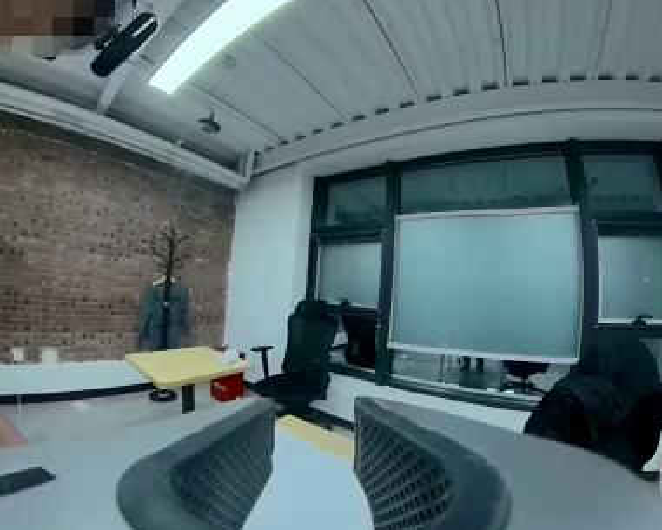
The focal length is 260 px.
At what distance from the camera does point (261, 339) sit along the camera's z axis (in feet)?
9.587

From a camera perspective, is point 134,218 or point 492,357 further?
point 134,218

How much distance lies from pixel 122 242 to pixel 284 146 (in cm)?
210.4

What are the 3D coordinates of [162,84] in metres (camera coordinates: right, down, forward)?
(-1.138, -1.258, 1.400)

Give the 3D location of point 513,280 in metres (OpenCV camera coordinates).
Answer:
(1.547, 0.125, 1.996)

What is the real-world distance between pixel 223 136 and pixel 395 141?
6.378ft

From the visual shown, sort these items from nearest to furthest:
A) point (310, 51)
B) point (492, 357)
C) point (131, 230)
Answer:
point (310, 51) < point (492, 357) < point (131, 230)

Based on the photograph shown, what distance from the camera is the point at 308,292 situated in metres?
2.982

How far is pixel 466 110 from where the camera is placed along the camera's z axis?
1911mm

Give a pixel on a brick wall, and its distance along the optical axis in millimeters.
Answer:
(70, 265), 1801 millimeters

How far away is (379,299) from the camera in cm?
251.1

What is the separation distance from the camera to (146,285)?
8.068 feet

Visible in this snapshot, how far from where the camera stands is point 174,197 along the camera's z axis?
2.720 meters

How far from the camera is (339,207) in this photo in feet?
10.192

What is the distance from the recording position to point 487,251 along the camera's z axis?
84.44 inches

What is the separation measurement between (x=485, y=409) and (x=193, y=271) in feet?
10.970

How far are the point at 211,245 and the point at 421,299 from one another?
257.3 centimetres

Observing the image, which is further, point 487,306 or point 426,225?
point 426,225
